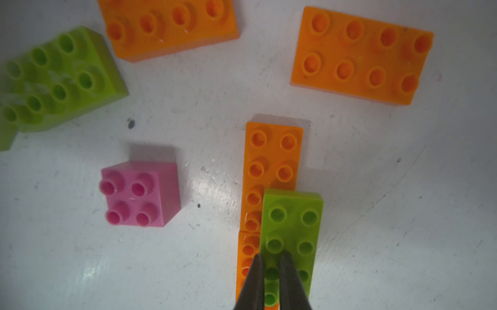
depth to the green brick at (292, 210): 8.9 centimetres
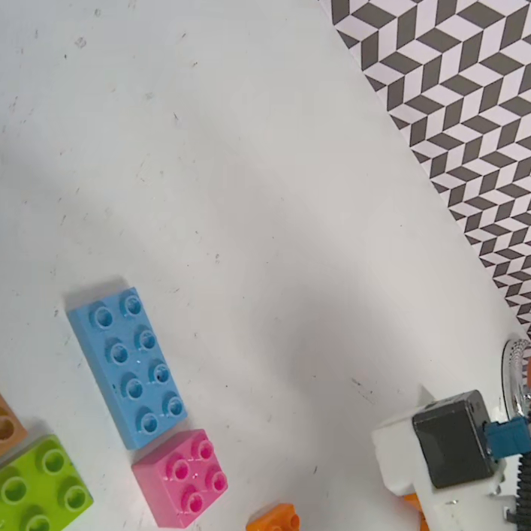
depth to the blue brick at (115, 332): 23.5 centimetres
